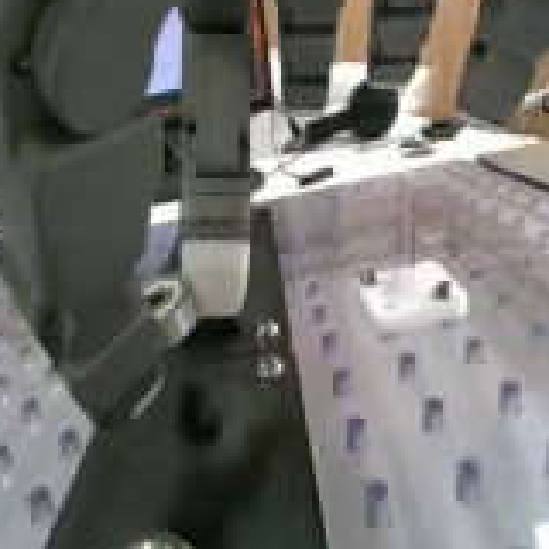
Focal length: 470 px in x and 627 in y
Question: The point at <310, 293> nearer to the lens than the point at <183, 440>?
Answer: nope

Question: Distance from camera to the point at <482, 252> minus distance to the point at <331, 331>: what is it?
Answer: roughly 3.7 cm

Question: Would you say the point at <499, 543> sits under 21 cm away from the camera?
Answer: yep

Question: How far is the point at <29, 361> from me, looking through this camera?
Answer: roughly 22.8 cm

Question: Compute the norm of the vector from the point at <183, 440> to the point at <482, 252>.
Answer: roughly 16.8 cm

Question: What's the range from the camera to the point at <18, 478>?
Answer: roughly 15.6 cm

